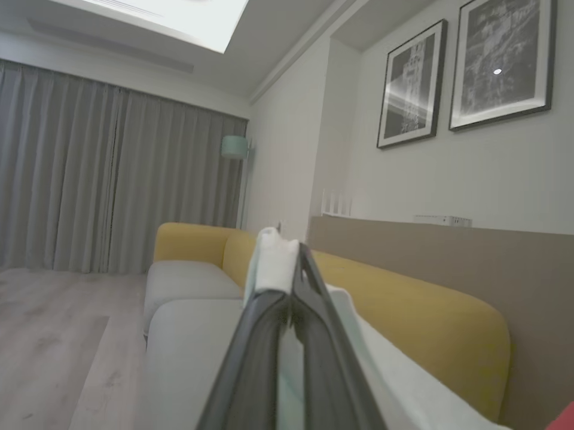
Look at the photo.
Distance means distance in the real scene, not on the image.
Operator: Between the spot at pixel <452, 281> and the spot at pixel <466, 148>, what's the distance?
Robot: 67 cm
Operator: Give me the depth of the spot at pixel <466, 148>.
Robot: 133 cm
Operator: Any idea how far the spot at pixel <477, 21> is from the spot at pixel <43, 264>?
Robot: 405 cm
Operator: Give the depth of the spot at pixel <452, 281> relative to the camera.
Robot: 100 cm
